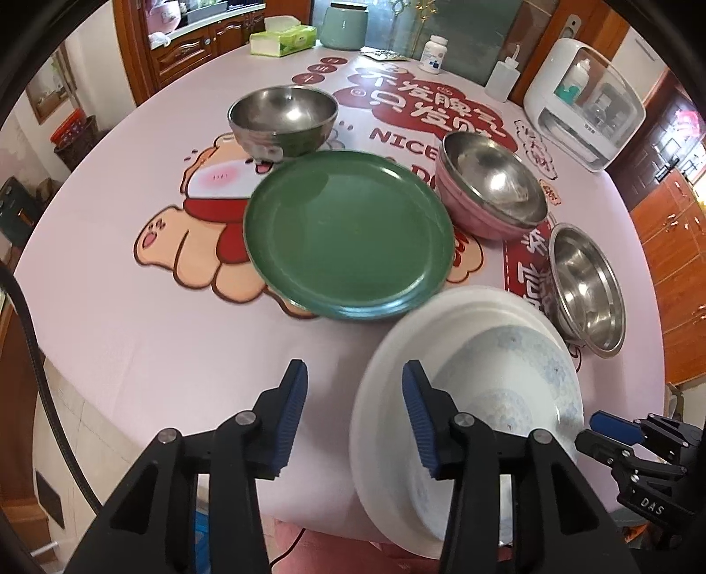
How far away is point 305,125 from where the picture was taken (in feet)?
0.785

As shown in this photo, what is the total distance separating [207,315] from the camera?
186mm

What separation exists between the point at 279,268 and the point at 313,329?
53 mm

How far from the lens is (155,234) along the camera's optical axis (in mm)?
204

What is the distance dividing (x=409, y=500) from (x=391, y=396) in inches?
3.02

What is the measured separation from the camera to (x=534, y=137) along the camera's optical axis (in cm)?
41.0

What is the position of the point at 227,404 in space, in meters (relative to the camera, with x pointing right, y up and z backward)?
(-0.086, -0.073, -0.165)

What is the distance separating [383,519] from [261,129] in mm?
352

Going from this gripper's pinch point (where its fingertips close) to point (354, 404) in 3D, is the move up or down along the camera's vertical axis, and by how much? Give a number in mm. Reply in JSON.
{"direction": "down", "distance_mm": 31}

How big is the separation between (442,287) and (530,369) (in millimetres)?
111

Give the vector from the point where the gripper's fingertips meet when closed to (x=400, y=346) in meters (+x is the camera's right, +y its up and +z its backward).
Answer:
(0.033, 0.003, -0.049)

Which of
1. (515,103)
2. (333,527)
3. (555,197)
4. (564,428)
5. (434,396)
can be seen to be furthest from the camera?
(515,103)

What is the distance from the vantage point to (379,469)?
0.482ft

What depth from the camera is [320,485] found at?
0.153 metres

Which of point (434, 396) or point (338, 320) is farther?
point (338, 320)

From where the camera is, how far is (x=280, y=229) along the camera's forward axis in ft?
0.697

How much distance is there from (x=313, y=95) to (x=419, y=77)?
36.3cm

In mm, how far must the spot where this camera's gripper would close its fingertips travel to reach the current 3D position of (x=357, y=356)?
62

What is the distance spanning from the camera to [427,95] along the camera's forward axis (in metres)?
0.382

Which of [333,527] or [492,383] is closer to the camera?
[333,527]

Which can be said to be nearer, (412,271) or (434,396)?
(434,396)

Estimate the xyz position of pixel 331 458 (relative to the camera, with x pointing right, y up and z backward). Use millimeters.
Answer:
(-14, -108, -162)

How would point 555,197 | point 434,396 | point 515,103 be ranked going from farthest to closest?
1. point 515,103
2. point 555,197
3. point 434,396

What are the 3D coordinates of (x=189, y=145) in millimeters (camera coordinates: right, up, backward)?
(-202, 194, -255)

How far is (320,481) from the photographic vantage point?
15.4cm

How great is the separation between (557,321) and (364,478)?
22.5 centimetres

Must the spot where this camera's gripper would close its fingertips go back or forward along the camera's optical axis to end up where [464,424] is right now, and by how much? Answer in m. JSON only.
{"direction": "back", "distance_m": 0.058}
